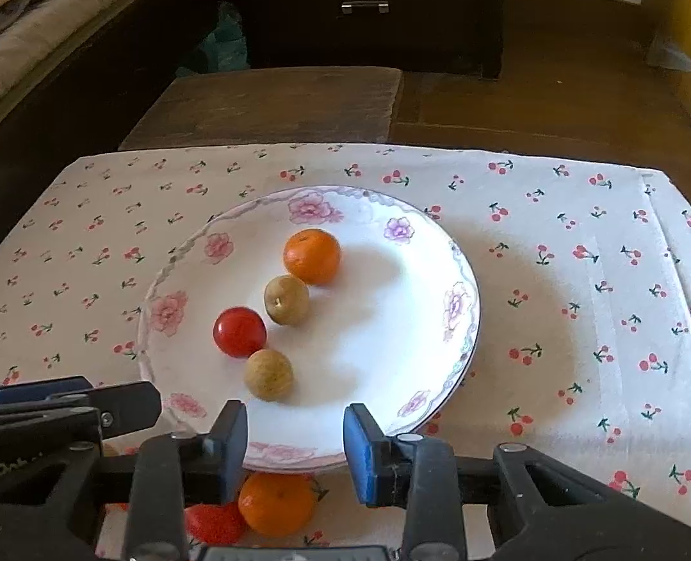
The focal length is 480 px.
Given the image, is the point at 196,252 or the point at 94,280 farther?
the point at 94,280

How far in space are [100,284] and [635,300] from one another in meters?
0.360

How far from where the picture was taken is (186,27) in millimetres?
699

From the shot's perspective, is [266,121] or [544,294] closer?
[544,294]

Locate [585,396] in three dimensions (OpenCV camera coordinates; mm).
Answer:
(129, 59, 228)

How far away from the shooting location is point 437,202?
1.086 feet

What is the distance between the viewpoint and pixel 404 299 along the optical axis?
0.891 feet

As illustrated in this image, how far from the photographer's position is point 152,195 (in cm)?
37.4

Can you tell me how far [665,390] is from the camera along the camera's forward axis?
219mm

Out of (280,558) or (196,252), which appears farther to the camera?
(196,252)

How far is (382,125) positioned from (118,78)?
0.391 metres

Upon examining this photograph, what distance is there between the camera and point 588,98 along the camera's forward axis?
844mm

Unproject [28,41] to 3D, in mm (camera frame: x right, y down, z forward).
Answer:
(-331, -267, 388)

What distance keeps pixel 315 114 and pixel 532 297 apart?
10.35 inches

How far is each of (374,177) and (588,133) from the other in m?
0.638

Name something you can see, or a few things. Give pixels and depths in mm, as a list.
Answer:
- plate (449, 268): 257 mm

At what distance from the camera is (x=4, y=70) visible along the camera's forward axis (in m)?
0.365

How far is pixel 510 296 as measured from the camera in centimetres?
27.4
